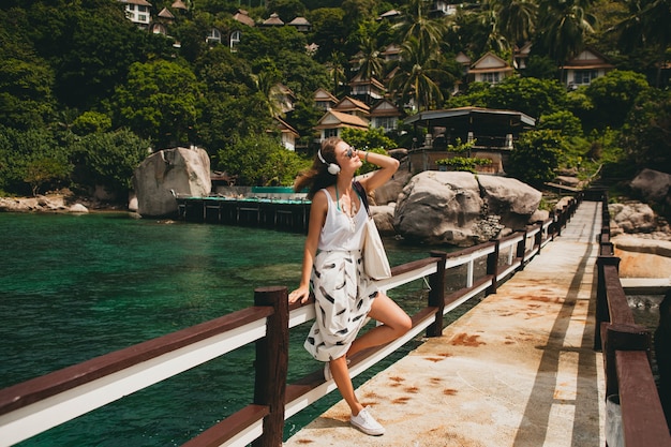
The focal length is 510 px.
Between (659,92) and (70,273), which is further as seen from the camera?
(659,92)

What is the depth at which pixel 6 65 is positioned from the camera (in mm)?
55781

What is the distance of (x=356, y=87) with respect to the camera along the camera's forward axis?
7688 centimetres

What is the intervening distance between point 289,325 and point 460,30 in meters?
79.2

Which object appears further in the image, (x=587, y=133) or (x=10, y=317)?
(x=587, y=133)

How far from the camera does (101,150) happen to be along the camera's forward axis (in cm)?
5322

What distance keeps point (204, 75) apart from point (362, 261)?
2648 inches

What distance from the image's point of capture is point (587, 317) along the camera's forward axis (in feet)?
25.6

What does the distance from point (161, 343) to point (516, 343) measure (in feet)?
16.6

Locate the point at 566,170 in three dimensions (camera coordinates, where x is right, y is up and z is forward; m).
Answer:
(19.25, 4.38, 42.91)

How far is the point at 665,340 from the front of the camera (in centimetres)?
763

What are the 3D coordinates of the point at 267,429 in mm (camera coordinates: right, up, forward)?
(-427, -1292, 3232)

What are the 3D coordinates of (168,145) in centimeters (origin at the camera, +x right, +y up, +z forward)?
(-1995, 937, 6162)

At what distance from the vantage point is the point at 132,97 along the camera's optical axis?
58.7 meters

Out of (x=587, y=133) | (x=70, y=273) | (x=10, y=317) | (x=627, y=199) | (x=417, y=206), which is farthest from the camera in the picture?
(x=587, y=133)

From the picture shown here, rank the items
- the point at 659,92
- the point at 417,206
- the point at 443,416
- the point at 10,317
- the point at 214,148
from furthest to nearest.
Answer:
the point at 214,148 > the point at 659,92 > the point at 417,206 > the point at 10,317 > the point at 443,416

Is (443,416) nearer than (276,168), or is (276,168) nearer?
(443,416)

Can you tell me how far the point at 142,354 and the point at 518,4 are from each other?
64447mm

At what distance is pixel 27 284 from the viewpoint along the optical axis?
55.3 ft

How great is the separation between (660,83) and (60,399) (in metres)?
65.1

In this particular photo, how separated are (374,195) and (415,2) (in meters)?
31.7

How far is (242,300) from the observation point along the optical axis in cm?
1498

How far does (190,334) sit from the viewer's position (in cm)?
260
